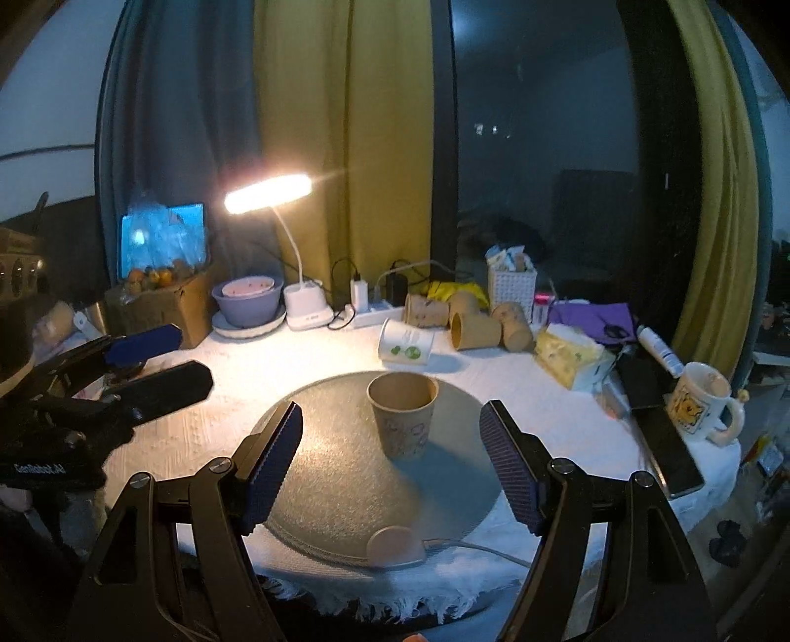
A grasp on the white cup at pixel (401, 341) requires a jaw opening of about 0.09 m.
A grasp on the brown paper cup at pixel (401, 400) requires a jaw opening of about 0.06 m.
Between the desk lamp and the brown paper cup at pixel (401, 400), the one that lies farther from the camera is the desk lamp.
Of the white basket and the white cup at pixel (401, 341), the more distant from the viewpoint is the white basket.
